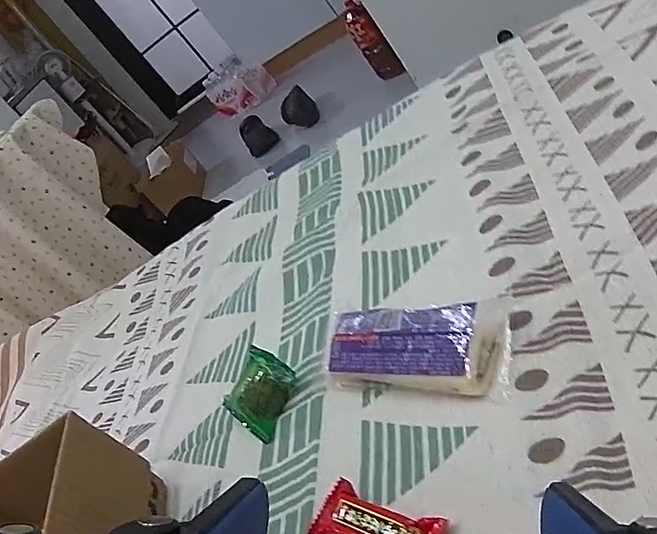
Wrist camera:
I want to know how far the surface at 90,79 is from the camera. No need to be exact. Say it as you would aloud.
Three hundred twenty-four centimetres
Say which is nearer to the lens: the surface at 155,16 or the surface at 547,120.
The surface at 547,120
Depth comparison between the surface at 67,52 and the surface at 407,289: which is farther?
The surface at 67,52
